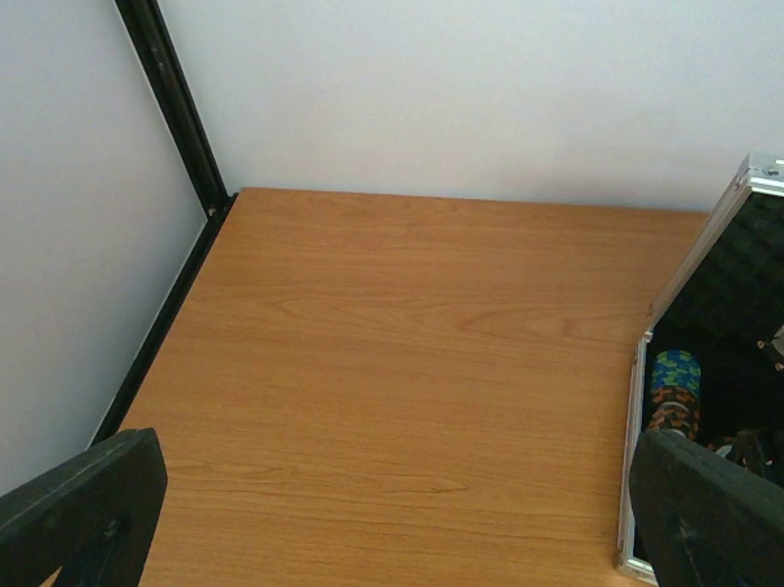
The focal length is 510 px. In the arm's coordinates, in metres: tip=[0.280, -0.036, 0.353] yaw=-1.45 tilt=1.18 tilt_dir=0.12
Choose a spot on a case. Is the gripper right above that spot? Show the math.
Case: pixel (744, 280)
Spot straight below the gripper: below the picture
Offset right in the picture ≈ 0.261 m
Offset up in the picture ≈ 0.220 m
Picture right, in the arm's axes = (cos(yaw), sin(yaw)) = (cos(-1.45), sin(-1.45)) = (0.121, -0.993)
Picture up, in the arm's axes = (-sin(yaw), cos(yaw)) = (0.993, 0.121)
Move = offset right * picture right + offset up * picture up = 0.261 * (0.121, -0.993) + 0.220 * (0.993, 0.121) = (0.250, -0.233) m
Goal = tip + move = (0.280, -0.036) + (0.250, -0.233) = (0.530, -0.269) m
Distance to move = sqrt(0.250^2 + (-0.233)^2) = 0.342 m
Lined up (within 0.02 m)? 0.342 >= 0.02, so no
